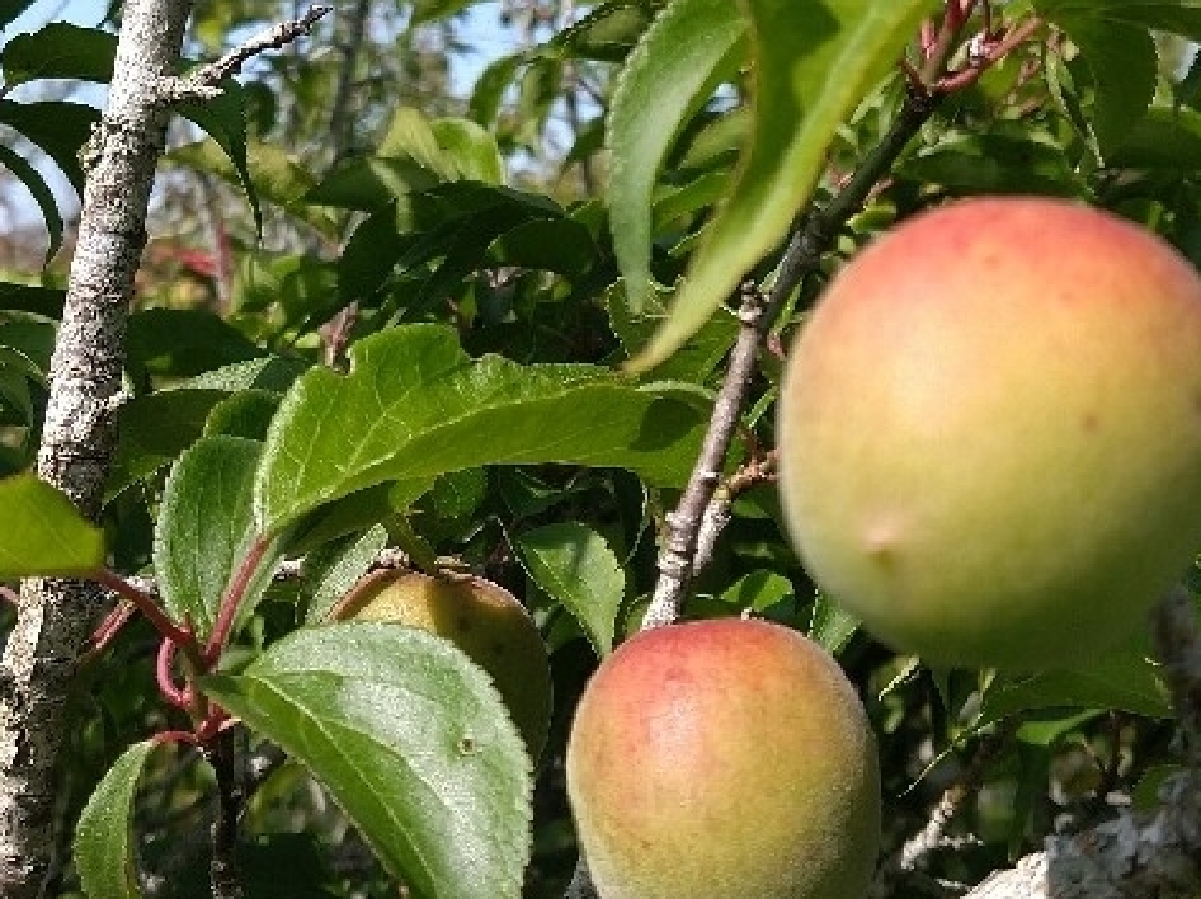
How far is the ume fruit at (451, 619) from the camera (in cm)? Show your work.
Edge pixels: (348, 591), (547, 736)
True span ≈ 3.0 cm
Span in pixels = √((547 − 348)² + (736 − 591)²) = 246 px
Focal length ≈ 3140 px
Distance = focal length × true span / span in pixels = 3140 × 3.0 / 246 = 38.3 cm
